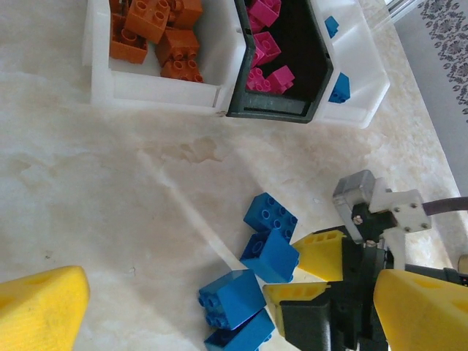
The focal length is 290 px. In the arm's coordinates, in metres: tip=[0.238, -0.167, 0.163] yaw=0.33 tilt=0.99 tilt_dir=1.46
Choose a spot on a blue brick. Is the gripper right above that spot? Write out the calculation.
Blue brick: at (232, 297)
Where the gripper would land: (119, 291)
Error right in the picture ≈ 0.078 m
Error up in the picture ≈ -0.003 m
Picture right, in the arm's axes = (cos(yaw), sin(yaw)) = (cos(0.33), sin(0.33)) = (0.946, 0.324)
Picture up, in the arm's axes = (-sin(yaw), cos(yaw)) = (-0.324, 0.946)
Move = error right * picture right + error up * picture up = 0.078 * (0.946, 0.324) + (-0.003) * (-0.324, 0.946) = (0.075, 0.022) m
Target = tip + move = (0.238, -0.167) + (0.075, 0.022) = (0.313, -0.145) m
Length of the move = sqrt(0.075^2 + 0.022^2) = 0.078 m
Lined up (within 0.02 m)? 0.078 >= 0.02, so no
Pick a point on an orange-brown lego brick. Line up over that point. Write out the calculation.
Orange-brown lego brick: at (129, 47)
Where the gripper would land: (119, 291)
Error right in the picture ≈ -0.028 m (measured in the arm's xy plane; from this camera angle, the point appears right of the landing spot)
Error up in the picture ≈ 0.199 m
Picture right, in the arm's axes = (cos(yaw), sin(yaw)) = (cos(0.33), sin(0.33)) = (0.946, 0.324)
Picture up, in the arm's axes = (-sin(yaw), cos(yaw)) = (-0.324, 0.946)
Move = error right * picture right + error up * picture up = -0.028 * (0.946, 0.324) + 0.199 * (-0.324, 0.946) = (-0.091, 0.179) m
Target = tip + move = (0.238, -0.167) + (-0.091, 0.179) = (0.147, 0.012) m
Length of the move = sqrt((-0.091)^2 + 0.179^2) = 0.201 m
Lined up already (within 0.02 m)? 0.201 >= 0.02, so no
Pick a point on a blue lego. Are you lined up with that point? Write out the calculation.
Blue lego: at (265, 215)
Where the gripper would land: (119, 291)
Error right in the picture ≈ 0.122 m
Error up in the picture ≈ 0.071 m
Picture right, in the arm's axes = (cos(yaw), sin(yaw)) = (cos(0.33), sin(0.33)) = (0.946, 0.324)
Picture up, in the arm's axes = (-sin(yaw), cos(yaw)) = (-0.324, 0.946)
Move = error right * picture right + error up * picture up = 0.122 * (0.946, 0.324) + 0.071 * (-0.324, 0.946) = (0.092, 0.107) m
Target = tip + move = (0.238, -0.167) + (0.092, 0.107) = (0.330, -0.060) m
Length of the move = sqrt(0.092^2 + 0.107^2) = 0.141 m
Lined up (within 0.02 m)? 0.141 >= 0.02, so no
